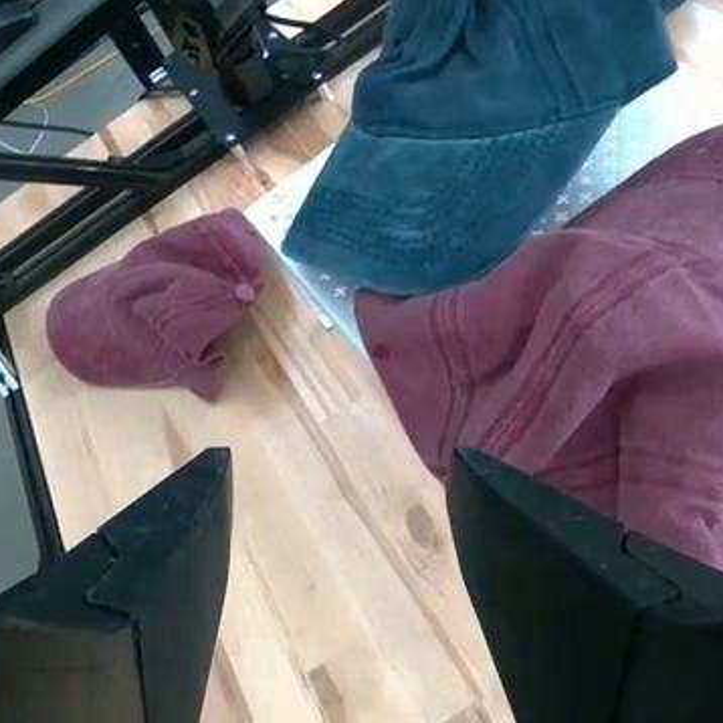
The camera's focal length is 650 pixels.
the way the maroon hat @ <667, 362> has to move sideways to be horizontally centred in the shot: left.
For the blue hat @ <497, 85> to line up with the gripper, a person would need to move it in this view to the left.
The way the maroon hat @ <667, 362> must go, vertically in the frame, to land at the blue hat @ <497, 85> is up.
